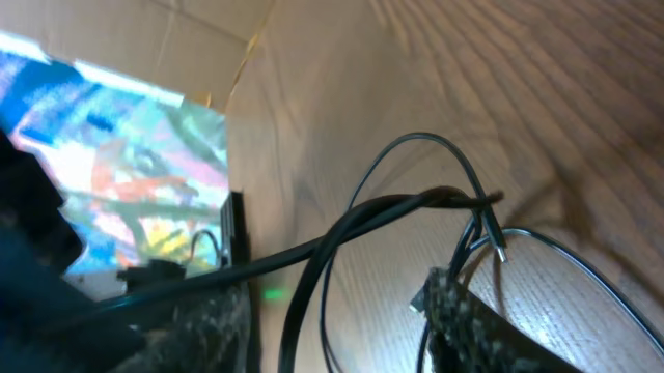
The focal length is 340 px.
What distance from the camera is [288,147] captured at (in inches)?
19.82

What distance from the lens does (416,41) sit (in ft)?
1.027

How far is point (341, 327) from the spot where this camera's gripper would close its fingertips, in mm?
243

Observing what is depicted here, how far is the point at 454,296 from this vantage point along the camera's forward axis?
0.255ft

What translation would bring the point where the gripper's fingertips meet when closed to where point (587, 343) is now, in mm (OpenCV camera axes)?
(126, 42, 67)

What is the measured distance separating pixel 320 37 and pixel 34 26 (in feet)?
2.107

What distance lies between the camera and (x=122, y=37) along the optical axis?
739 mm

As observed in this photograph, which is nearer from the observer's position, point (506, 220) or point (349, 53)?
point (506, 220)

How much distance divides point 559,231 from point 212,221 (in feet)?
3.923

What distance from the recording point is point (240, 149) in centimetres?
70.2

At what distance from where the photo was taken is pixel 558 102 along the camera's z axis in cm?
19.7

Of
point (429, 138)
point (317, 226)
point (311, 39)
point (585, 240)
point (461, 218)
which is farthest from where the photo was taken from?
point (311, 39)

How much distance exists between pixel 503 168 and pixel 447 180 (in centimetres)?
4.3

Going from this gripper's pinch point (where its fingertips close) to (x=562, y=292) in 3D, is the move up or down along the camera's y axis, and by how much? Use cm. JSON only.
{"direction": "down", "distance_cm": 2.2}

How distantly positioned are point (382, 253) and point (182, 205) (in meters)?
1.024

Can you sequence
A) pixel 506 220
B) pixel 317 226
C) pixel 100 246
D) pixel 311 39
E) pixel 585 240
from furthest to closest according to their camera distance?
pixel 100 246
pixel 311 39
pixel 317 226
pixel 506 220
pixel 585 240

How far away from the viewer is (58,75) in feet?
2.581

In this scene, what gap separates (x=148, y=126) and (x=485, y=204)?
37.21 inches

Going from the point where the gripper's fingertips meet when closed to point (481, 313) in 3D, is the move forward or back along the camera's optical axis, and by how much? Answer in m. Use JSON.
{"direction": "back", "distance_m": 0.024}

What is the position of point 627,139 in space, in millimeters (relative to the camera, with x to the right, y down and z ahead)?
(149, -23, 166)

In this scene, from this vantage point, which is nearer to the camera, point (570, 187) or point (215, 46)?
point (570, 187)

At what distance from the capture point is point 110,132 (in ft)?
3.012

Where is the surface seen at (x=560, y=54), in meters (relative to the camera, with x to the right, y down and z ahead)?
(0.140, -0.079, 0.202)

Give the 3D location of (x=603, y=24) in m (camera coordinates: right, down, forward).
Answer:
(0.153, -0.090, 0.187)

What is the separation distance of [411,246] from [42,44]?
0.895 metres

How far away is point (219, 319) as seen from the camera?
74 millimetres

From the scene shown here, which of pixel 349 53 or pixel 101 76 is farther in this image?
pixel 101 76
